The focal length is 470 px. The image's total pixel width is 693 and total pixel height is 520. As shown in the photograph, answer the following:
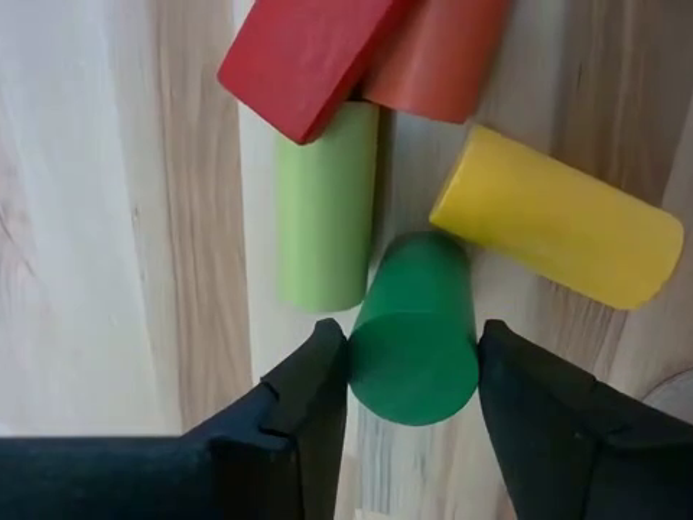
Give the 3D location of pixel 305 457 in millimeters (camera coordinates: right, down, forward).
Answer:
(-5, 26, 62)

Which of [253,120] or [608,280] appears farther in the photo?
[253,120]

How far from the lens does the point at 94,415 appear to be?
0.212 meters

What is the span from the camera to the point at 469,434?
17.4cm

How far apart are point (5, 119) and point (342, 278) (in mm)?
134

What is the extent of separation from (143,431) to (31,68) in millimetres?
149

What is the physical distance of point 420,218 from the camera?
5.85 inches

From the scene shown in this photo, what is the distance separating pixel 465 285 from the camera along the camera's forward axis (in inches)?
4.77

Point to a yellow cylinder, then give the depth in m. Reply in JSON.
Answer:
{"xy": [558, 217], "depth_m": 0.114}

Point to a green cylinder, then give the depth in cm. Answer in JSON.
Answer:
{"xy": [415, 347], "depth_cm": 9.8}

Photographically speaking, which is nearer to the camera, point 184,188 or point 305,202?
point 305,202

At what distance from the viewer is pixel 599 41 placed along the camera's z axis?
0.121m

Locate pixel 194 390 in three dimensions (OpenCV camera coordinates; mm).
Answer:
(-63, 54, 195)

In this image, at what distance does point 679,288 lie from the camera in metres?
0.139

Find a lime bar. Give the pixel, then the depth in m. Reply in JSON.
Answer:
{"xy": [324, 202], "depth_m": 0.126}

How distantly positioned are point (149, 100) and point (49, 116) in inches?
1.53

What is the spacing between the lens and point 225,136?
0.153m

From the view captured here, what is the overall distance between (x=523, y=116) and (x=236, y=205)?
3.76 inches

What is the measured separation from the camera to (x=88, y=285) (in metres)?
0.186
